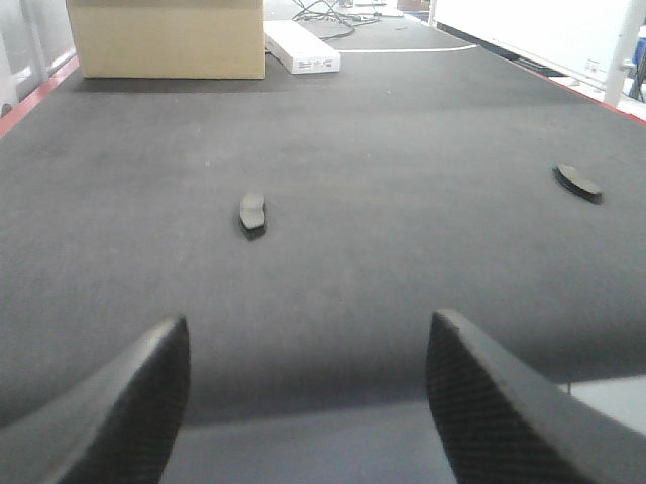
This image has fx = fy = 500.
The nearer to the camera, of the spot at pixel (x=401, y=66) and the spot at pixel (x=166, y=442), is the spot at pixel (x=166, y=442).
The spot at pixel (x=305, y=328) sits 49.2 centimeters from the camera.
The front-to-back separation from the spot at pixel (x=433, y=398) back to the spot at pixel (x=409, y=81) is 120.4 centimeters.
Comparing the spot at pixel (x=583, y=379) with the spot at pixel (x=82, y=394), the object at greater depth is the spot at pixel (x=583, y=379).
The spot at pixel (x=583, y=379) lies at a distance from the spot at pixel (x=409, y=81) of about 97.5 centimeters.
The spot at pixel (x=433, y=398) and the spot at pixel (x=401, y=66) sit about 144.7 centimeters from each other.
